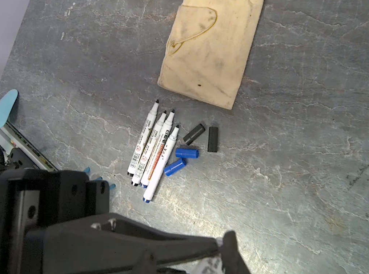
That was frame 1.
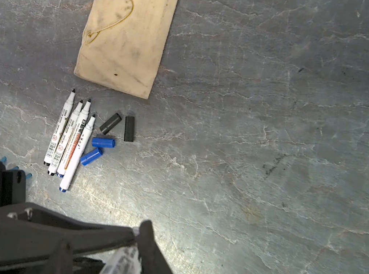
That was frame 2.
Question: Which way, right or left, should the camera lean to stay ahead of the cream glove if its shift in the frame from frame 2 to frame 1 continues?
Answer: right

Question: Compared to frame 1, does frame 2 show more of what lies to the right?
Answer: yes

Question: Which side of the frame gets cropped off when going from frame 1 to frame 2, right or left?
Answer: left

